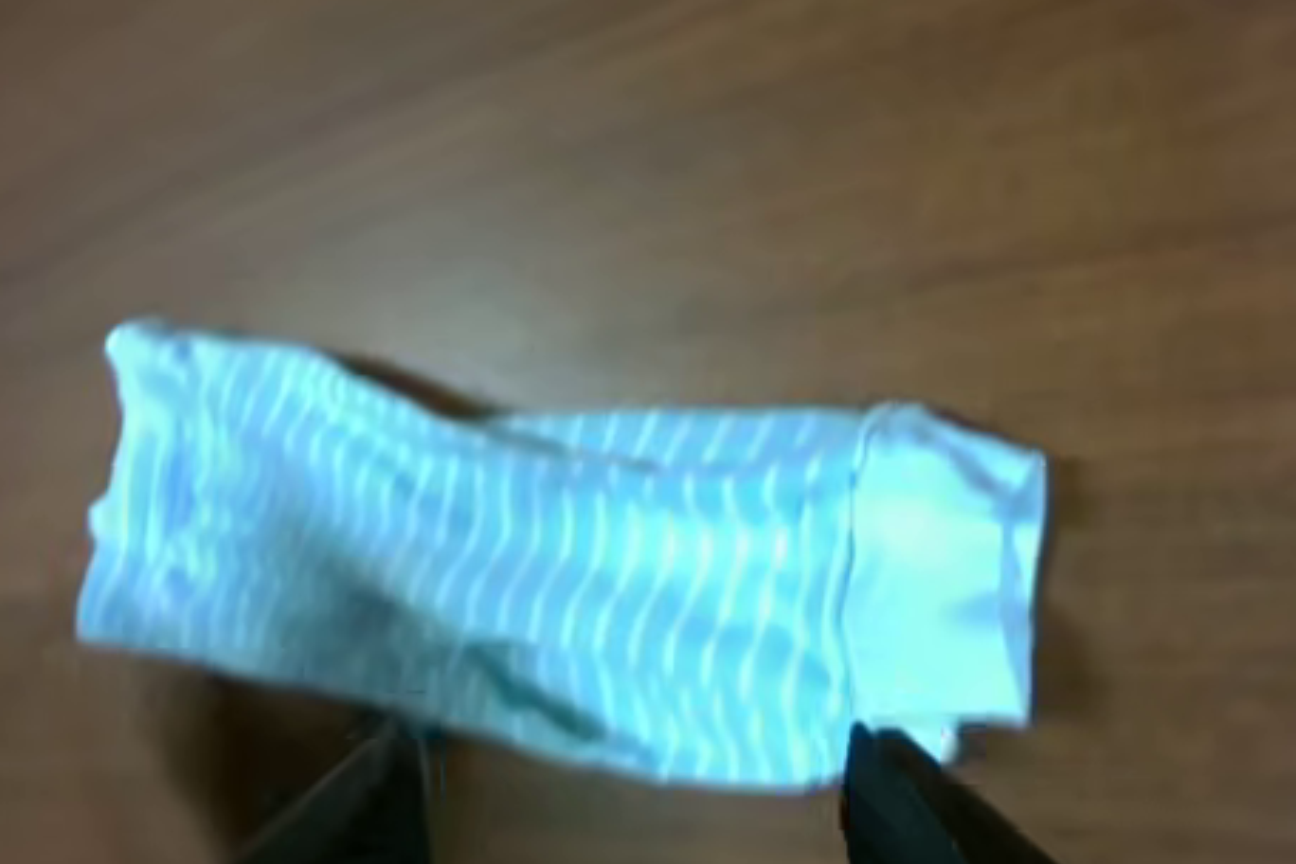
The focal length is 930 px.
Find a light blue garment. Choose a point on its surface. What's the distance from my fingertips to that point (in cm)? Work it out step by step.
Where the fingertips would meet: at (657, 767), depth: about 9.5 cm
Light blue garment: at (632, 589), depth: about 24.7 cm
Forward = object depth - fingertip depth = 24.7 - 9.5 = 15.2 cm
Right of the fingertips: about -0.7 cm
Down from the fingertips: about 0.8 cm
Total distance = sqrt(forward^2 + right^2 + down^2) = sqrt(15.2^2 + (-0.7)^2 + 0.8^2) = 15.2 cm
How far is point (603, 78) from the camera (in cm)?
27.4
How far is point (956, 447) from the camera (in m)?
0.212
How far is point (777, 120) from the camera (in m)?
0.246
